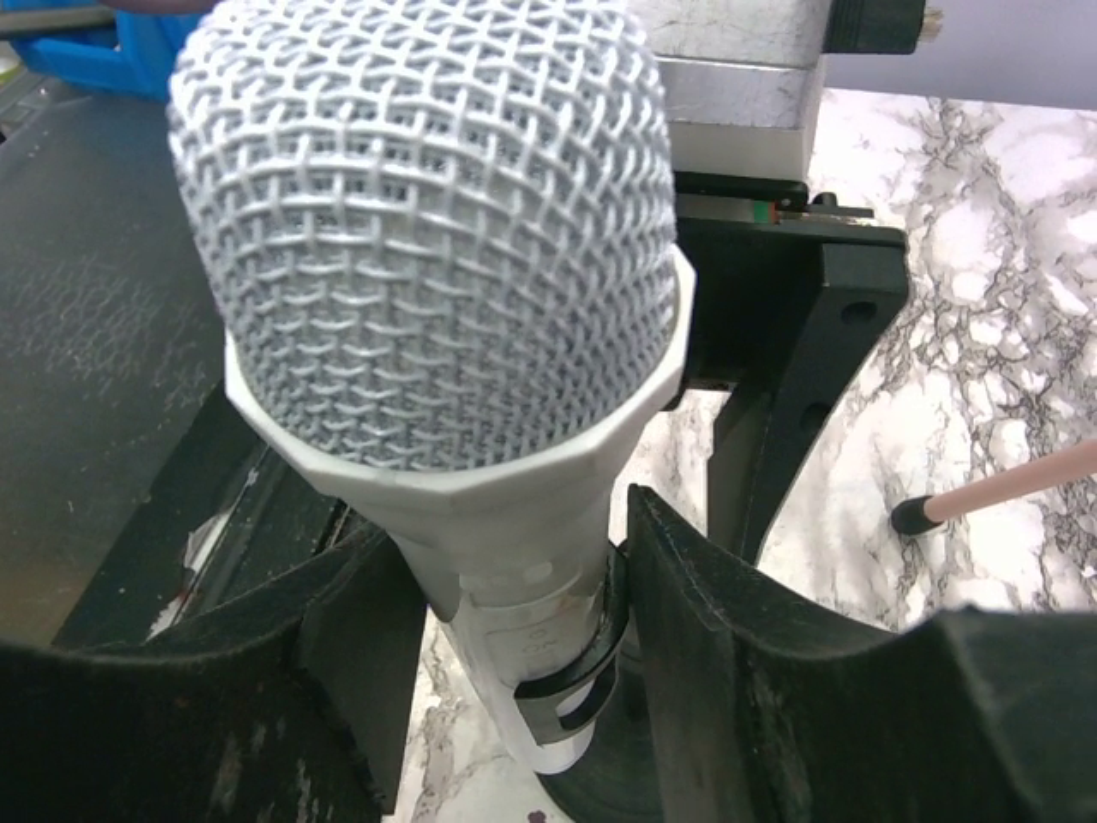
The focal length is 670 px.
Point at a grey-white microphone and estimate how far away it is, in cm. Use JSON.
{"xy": [429, 184], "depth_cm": 6.0}
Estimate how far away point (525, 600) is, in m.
0.12
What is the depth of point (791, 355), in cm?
16.0
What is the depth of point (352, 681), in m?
0.09
